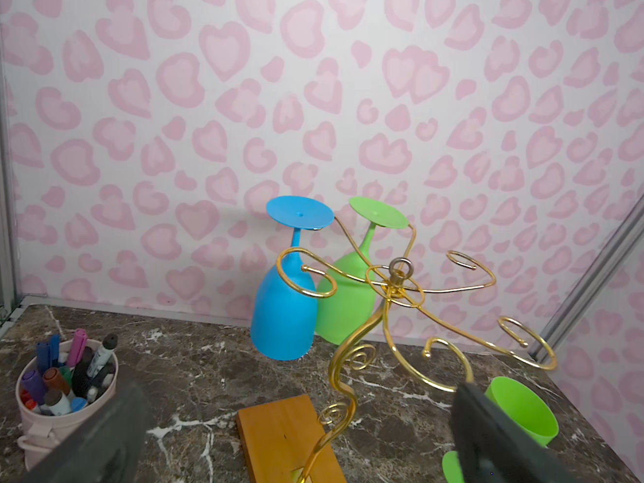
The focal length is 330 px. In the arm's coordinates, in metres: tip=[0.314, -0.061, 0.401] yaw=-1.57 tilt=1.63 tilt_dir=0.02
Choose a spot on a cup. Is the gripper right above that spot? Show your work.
Cup: pixel (42, 422)
Where the gripper would land: below the image
Error right in the image ≈ -0.181 m
Error up in the image ≈ 0.155 m
Image right, in the arm's axes = (cos(yaw), sin(yaw)) = (cos(-1.57), sin(-1.57)) = (0.001, -1.000)
Image up, in the arm's axes = (-sin(yaw), cos(yaw)) = (1.000, 0.001)
Move = error right × image right + error up × image up = -0.181 × (0.001, -1.000) + 0.155 × (1.000, 0.001) = (0.155, 0.181) m
Goal = tip + move = (0.314, -0.061) + (0.155, 0.181) = (0.469, 0.120) m
Length of the move = √(0.155² + 0.181²) = 0.238 m
Lined up (within 0.02 m)? 0.238 ≥ 0.02, so no
